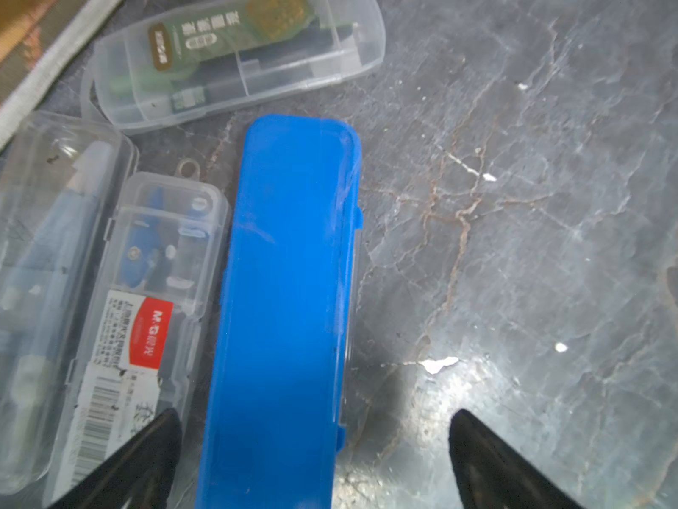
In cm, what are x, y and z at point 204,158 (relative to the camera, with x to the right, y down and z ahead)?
(-6.5, -4.3, 13.2)

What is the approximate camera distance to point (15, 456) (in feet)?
0.347

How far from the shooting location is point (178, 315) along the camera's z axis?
107 millimetres

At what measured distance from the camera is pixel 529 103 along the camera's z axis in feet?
0.490

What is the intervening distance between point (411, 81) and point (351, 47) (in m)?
0.035

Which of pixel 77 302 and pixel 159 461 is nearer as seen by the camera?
pixel 159 461

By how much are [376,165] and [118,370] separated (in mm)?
135

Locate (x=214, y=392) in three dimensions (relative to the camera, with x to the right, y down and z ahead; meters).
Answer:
(-0.047, 0.048, 0.102)

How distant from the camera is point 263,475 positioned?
101 mm

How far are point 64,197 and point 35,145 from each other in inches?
1.33

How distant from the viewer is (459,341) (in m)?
0.131

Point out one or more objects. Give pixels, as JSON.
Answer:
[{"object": "clear plastic compass case", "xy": [141, 281]}]

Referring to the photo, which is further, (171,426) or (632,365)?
(632,365)

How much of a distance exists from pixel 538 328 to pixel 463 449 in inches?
2.88

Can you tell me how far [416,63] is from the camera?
0.147m

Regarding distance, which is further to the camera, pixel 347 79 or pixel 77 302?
pixel 347 79

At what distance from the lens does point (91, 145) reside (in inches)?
4.67

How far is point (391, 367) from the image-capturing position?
0.415 feet
